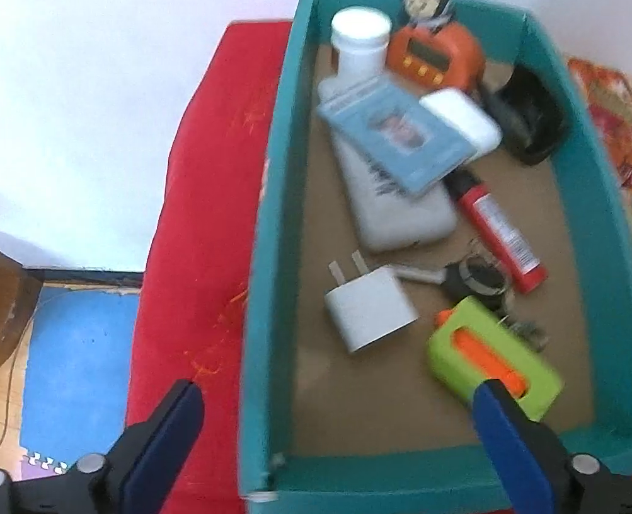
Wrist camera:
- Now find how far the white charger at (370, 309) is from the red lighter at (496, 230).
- 9.2 centimeters
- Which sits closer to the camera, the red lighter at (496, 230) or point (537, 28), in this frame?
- the red lighter at (496, 230)
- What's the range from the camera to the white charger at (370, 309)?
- 19.3 centimeters
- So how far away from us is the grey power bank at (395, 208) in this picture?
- 21.2 centimeters
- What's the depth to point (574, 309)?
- 20.0 centimeters
